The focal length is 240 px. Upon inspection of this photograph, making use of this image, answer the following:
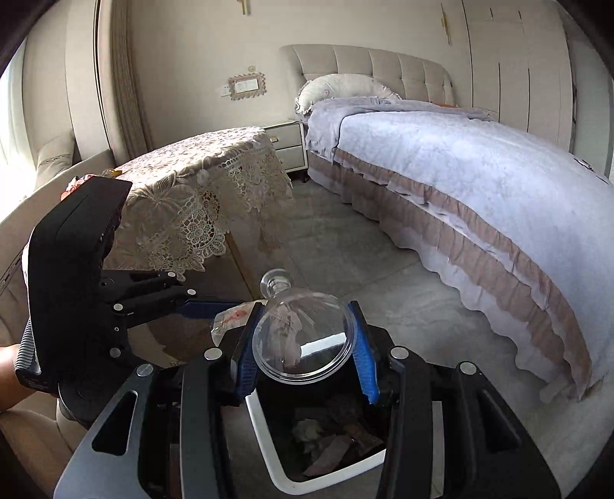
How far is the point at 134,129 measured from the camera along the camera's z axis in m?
1.01

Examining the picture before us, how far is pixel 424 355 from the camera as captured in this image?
0.56 m

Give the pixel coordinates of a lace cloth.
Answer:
(200,191)

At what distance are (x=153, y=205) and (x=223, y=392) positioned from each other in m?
0.29

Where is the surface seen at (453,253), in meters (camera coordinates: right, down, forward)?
(0.466, 0.004, 0.649)

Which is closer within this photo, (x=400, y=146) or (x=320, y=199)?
(x=400, y=146)

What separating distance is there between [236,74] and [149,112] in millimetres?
696

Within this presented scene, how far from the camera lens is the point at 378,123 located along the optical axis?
31.96 inches

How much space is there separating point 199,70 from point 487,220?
1878 mm

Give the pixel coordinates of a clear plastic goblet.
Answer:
[302, 338]

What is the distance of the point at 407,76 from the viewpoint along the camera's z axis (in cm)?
160.7

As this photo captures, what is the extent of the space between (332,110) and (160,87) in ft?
4.09

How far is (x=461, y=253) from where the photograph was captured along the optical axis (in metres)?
0.61

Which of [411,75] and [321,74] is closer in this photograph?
[321,74]

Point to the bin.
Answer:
(268, 456)

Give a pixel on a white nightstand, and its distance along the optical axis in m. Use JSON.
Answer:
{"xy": [286, 144], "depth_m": 1.432}

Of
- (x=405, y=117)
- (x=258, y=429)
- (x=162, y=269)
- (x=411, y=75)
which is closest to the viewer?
(x=258, y=429)

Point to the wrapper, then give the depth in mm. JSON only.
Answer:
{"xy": [234, 316], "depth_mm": 139}

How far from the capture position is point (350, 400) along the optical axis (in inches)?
17.67

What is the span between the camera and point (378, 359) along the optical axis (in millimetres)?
76

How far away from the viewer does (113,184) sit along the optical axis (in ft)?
0.28

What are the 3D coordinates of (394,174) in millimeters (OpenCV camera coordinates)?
(324, -287, 793)
